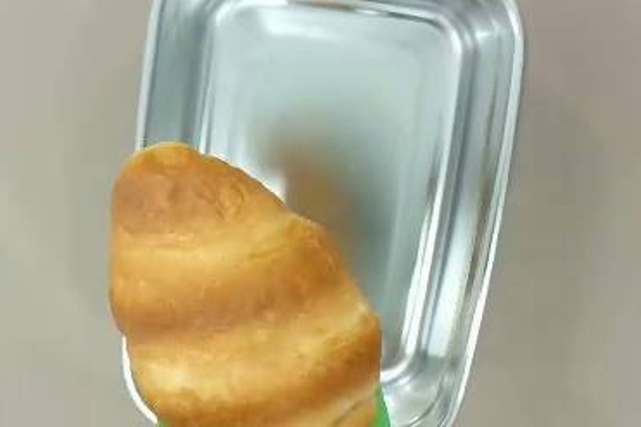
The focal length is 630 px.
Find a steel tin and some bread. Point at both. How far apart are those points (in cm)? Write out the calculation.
Steel tin: pixel (424, 137), depth ≈ 25.7 cm
Bread: pixel (242, 344), depth ≈ 10.7 cm
Difference in the image plane ≈ 8.6 cm
Depth difference = 25.7 − 10.7 = 15.0 cm
Straight-line distance = √(difference in the image plane² + depth difference²) = √(8.6² + 15.0²) = 17.3 cm
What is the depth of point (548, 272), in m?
0.269
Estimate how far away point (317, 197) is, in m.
0.266
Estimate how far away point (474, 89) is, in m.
0.240
